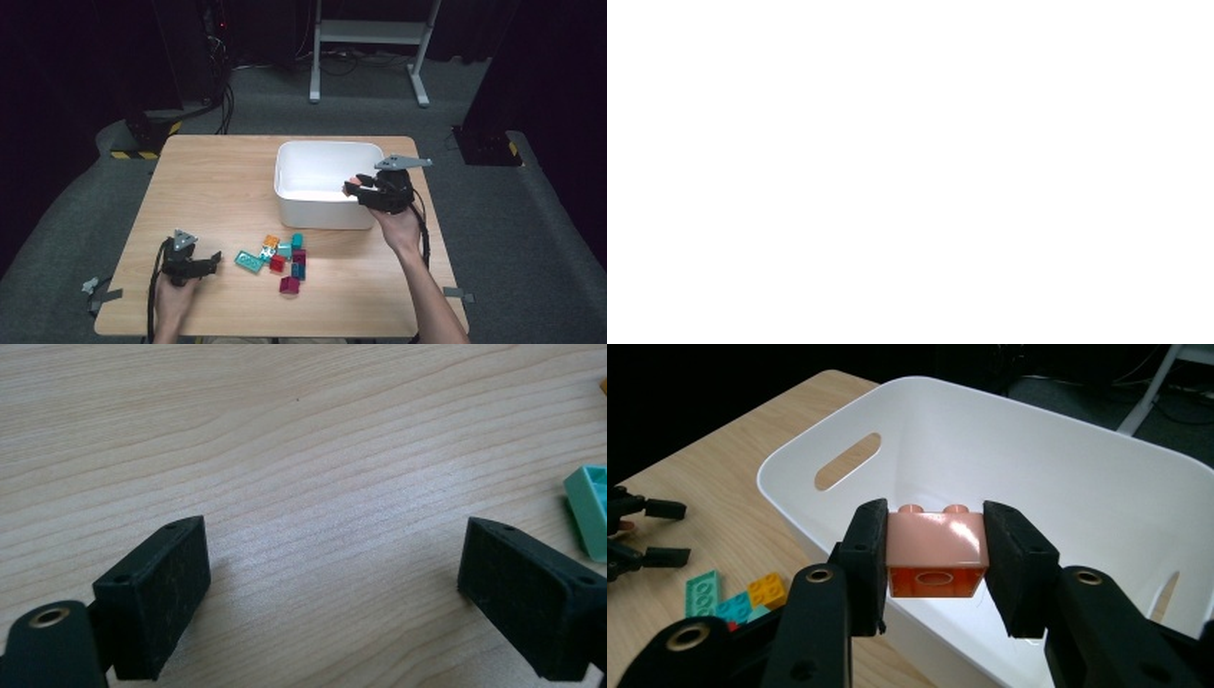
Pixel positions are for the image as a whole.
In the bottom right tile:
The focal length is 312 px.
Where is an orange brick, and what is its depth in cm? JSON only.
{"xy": [937, 552], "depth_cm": 9.7}
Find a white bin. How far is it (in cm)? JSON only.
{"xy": [1065, 457], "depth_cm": 24.0}
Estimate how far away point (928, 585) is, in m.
0.104
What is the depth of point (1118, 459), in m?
0.213
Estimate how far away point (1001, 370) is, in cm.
164.5
